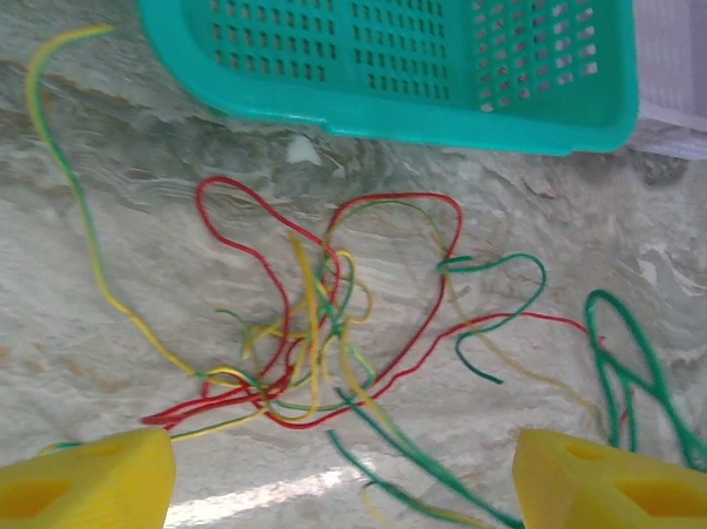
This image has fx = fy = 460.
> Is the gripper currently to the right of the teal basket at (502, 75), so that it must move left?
Nope
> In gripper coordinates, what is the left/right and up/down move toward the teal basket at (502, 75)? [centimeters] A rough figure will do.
The gripper should go 11 centimeters right and 6 centimeters up.
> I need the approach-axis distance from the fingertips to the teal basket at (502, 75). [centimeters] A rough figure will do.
Still 28 centimeters.
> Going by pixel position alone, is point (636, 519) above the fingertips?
Nope.
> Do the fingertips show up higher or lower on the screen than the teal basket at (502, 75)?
The fingertips are lower in the picture.
